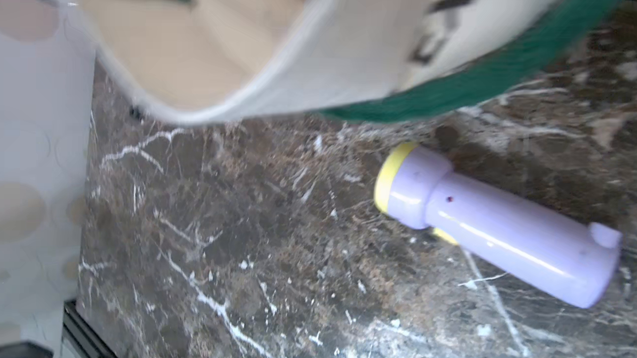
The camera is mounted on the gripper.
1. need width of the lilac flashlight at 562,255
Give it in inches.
1.4
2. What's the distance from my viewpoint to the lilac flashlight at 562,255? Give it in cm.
15.4
